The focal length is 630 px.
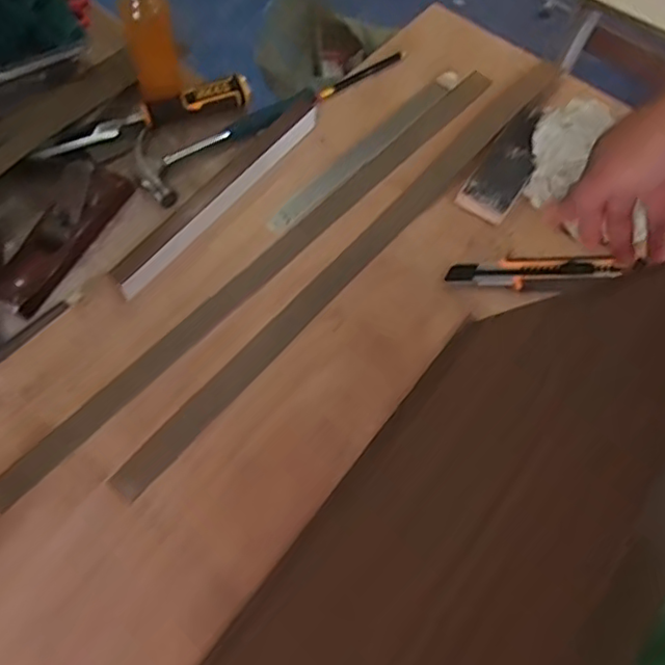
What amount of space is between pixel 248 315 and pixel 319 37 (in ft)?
2.263

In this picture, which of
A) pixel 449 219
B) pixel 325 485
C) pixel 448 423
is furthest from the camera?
pixel 449 219

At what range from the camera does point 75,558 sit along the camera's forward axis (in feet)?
1.749

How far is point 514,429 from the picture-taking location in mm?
475

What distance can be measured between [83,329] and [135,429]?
0.118 metres

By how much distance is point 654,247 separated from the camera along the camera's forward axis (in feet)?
1.714

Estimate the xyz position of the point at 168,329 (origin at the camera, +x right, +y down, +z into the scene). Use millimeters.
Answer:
(-169, -3, 651)

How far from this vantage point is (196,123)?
2.555 feet

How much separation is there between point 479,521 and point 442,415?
0.085m

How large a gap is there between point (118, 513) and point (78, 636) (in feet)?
0.322

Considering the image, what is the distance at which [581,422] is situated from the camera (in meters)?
0.448

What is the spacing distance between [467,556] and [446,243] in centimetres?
34.7

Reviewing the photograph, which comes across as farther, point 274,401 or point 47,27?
point 47,27

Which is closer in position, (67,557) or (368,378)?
(67,557)

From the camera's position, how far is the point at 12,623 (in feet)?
1.660

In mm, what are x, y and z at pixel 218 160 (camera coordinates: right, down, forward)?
(-135, -204, 751)

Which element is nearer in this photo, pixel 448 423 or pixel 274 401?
pixel 448 423

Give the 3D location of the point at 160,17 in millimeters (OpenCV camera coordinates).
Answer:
(-190, -349, 699)

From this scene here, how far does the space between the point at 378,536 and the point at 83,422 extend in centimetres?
30.6

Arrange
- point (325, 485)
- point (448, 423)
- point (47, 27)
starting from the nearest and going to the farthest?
point (448, 423) → point (325, 485) → point (47, 27)

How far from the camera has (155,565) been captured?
540mm

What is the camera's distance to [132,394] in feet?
2.067

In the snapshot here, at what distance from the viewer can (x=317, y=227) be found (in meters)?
0.726
